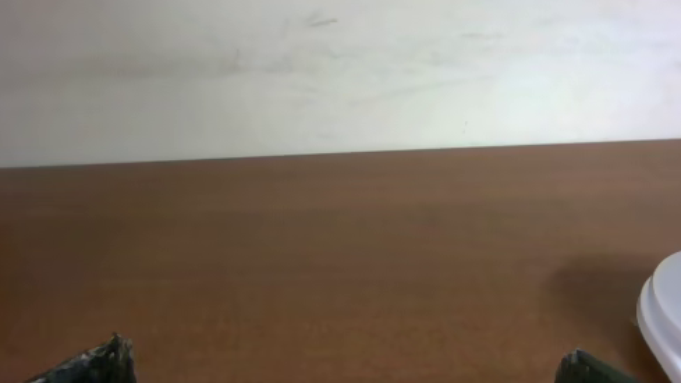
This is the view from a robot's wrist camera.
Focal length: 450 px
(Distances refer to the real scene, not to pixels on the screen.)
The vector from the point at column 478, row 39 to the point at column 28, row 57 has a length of 567 mm.
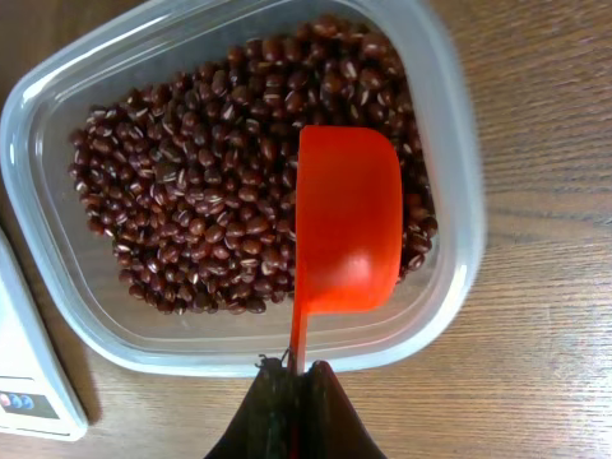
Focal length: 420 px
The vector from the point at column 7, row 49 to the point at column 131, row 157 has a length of 144 mm.
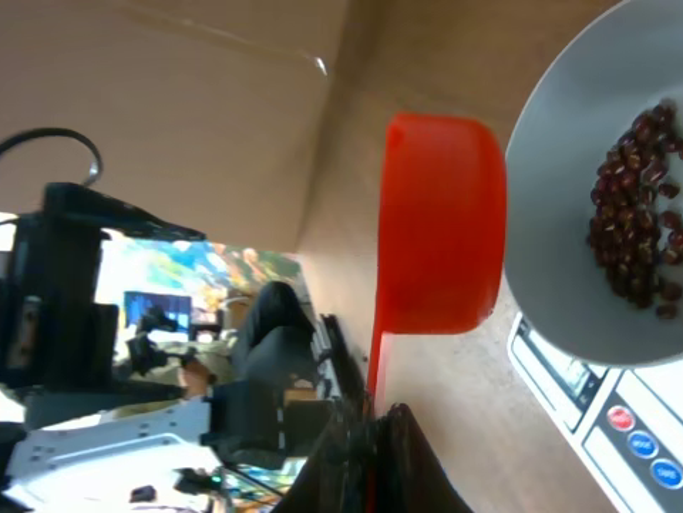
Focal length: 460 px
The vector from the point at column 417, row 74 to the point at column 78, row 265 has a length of 390 mm.
